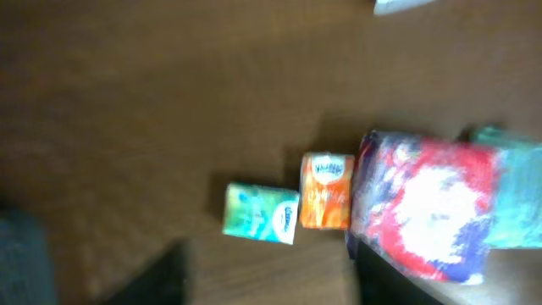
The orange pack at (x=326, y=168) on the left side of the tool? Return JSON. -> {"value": false}
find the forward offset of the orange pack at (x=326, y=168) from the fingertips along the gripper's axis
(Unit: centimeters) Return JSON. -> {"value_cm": 17.6}
